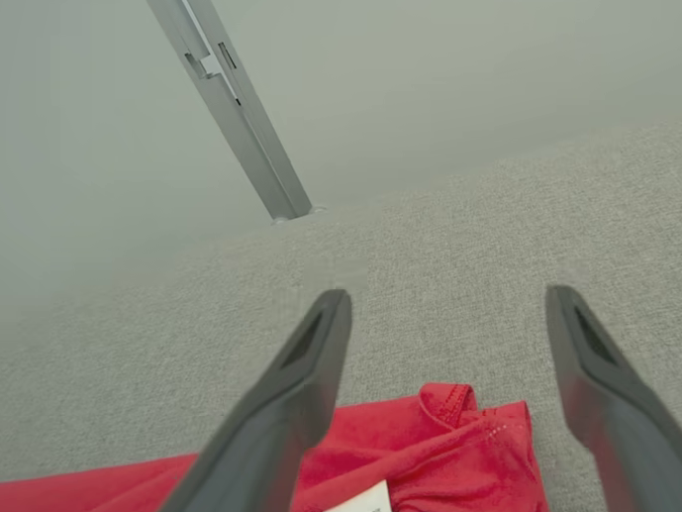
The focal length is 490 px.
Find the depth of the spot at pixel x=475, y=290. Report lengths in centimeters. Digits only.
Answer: 27.8
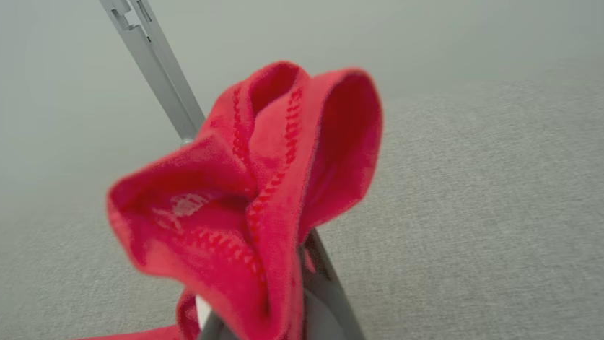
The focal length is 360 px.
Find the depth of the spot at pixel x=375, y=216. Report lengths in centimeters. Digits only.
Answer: 26.0
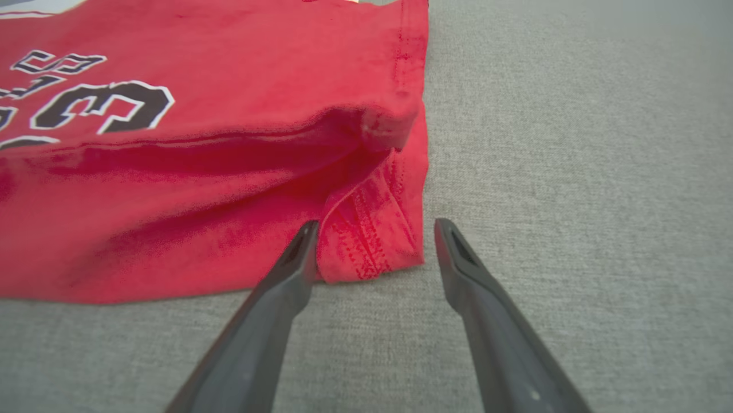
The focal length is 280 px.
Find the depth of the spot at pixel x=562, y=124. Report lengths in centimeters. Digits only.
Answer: 15.8
